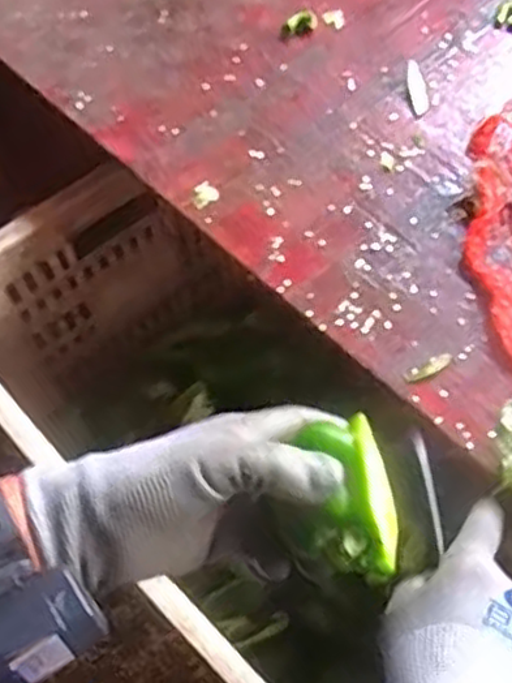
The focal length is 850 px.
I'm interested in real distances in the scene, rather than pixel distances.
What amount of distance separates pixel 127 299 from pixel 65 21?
0.791 feet

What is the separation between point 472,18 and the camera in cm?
70.5

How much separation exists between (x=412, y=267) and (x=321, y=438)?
0.709ft

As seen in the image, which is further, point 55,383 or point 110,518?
point 55,383

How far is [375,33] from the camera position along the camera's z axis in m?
0.70

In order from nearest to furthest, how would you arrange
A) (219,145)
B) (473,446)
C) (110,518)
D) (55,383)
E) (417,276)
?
(110,518) < (473,446) < (417,276) < (219,145) < (55,383)

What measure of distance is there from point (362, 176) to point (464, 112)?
0.10 m

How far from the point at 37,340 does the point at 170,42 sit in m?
0.27

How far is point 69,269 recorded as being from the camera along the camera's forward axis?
744mm

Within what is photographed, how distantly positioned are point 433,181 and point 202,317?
13.55 inches

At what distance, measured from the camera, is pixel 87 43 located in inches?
27.85

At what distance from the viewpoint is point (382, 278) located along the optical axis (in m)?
0.58

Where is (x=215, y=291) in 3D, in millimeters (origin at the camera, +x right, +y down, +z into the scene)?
(-39, -50, 899)

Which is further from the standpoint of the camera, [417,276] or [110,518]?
[417,276]

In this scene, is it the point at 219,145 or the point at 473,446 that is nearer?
the point at 473,446

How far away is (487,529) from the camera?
0.45 metres

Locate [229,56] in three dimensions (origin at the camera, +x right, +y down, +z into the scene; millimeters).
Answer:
(-18, -218, 694)

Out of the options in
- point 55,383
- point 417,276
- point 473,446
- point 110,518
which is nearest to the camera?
point 110,518

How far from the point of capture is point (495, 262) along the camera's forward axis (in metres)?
0.57

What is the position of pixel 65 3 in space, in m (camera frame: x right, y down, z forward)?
(-0.145, -0.262, 0.723)

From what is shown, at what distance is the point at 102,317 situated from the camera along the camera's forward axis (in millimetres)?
820

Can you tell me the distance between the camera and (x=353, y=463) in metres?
0.40

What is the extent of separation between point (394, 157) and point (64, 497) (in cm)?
37.8
